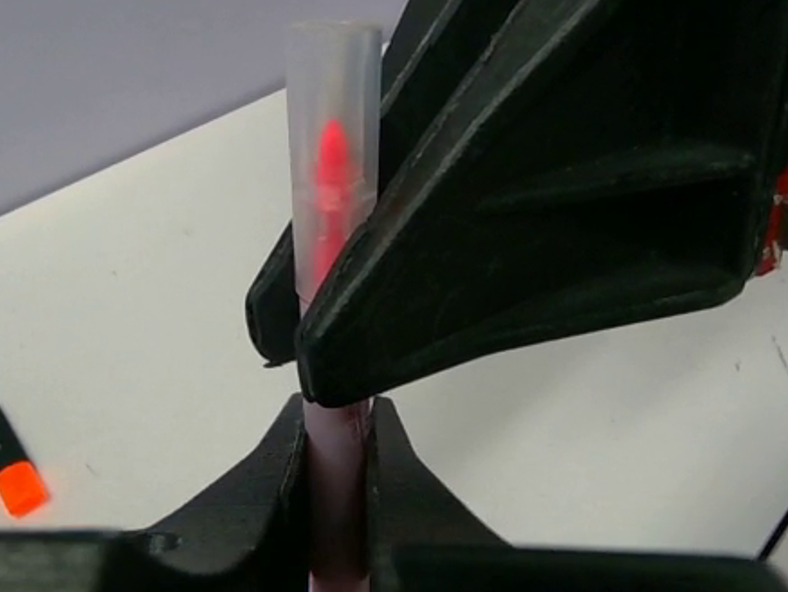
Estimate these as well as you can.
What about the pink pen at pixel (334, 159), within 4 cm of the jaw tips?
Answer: no
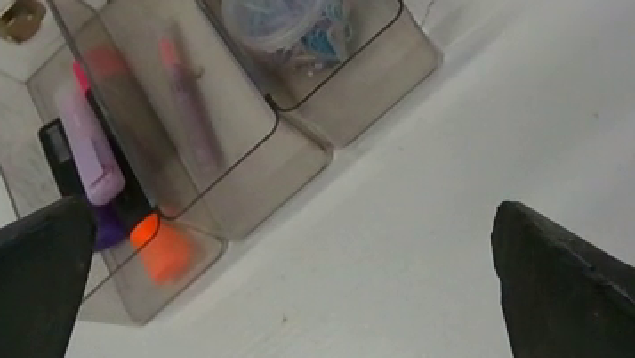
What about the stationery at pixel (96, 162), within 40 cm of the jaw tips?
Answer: yes
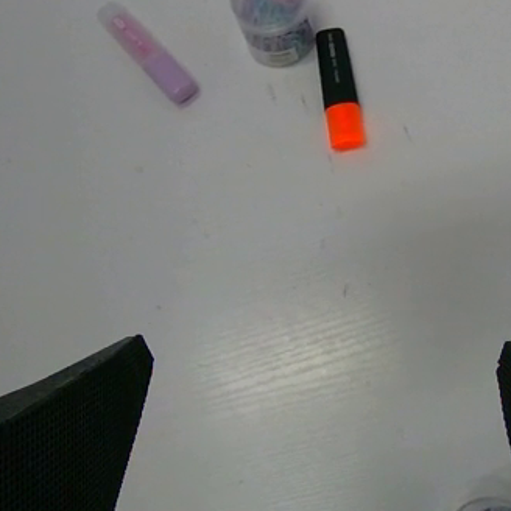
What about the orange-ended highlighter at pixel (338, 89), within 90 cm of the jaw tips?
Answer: yes
